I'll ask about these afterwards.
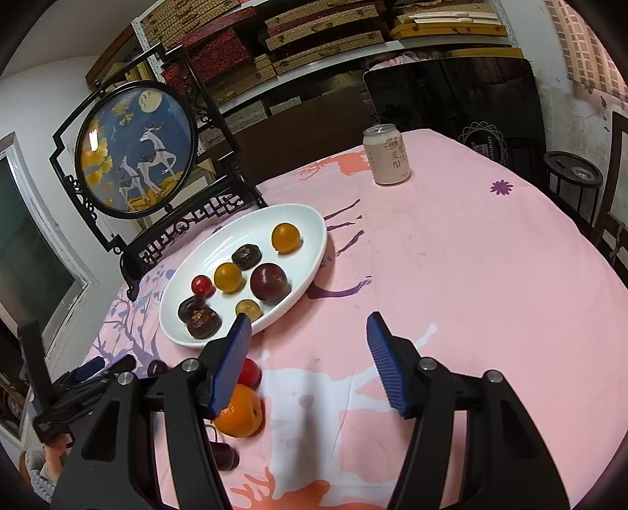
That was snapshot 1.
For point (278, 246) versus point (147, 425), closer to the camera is point (147, 425).
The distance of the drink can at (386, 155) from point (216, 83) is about one hundred five centimetres.
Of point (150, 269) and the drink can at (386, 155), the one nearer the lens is the drink can at (386, 155).
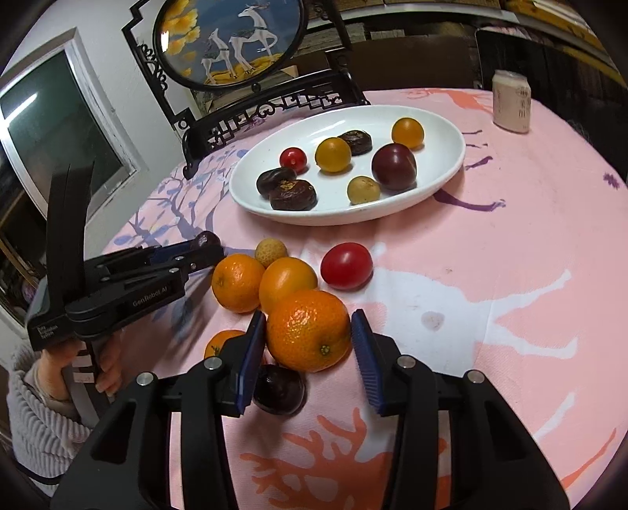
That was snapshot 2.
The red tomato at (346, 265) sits fourteen centimetres from the camera.
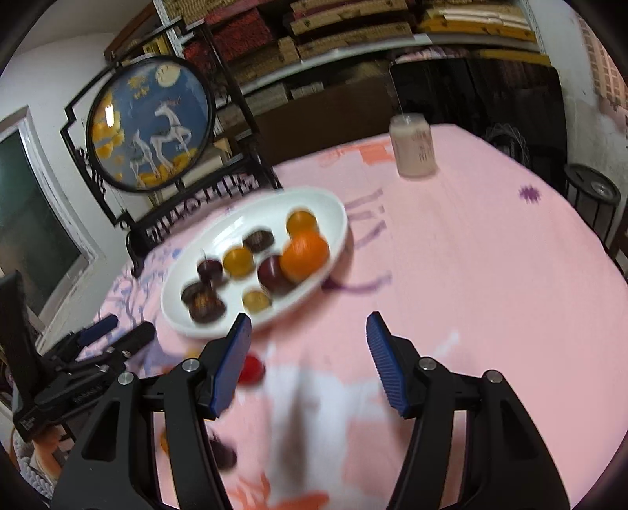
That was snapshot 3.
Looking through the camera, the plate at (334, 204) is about twenty-nine centimetres away.
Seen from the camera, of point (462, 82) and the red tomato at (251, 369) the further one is point (462, 82).
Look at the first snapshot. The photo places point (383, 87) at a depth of eighty centimetres.
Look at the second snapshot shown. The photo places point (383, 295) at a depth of fourteen centimetres.
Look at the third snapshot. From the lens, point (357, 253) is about twenty-five centimetres away.
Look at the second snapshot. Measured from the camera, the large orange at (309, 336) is eleven centimetres away.
